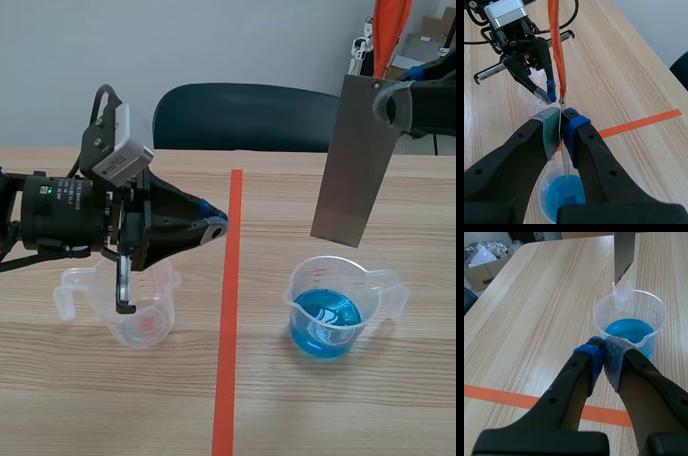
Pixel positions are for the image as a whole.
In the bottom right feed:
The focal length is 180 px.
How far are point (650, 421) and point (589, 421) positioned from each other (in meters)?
0.189

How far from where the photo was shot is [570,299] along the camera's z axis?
0.417 m

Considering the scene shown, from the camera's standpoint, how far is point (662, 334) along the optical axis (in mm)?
305

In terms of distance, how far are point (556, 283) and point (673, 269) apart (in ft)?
0.920

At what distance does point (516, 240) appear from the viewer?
82.44 inches

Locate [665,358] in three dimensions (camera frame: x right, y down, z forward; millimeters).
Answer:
(138, 23, 277)

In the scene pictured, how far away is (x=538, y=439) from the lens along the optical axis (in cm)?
4.2

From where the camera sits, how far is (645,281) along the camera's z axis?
1.319 feet

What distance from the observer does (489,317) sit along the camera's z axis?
1.438ft

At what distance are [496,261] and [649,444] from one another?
2214 mm

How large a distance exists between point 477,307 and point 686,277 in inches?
19.65

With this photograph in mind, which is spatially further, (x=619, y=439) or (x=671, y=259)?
(x=671, y=259)

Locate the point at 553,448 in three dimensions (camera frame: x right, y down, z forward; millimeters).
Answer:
(-5, 23, 39)

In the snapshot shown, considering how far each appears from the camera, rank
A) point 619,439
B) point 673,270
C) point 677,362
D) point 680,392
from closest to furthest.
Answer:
point 680,392
point 619,439
point 677,362
point 673,270

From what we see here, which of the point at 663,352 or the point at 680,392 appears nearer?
the point at 680,392

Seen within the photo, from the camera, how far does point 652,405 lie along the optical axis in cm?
6.9

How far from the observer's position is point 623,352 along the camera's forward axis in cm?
9.3
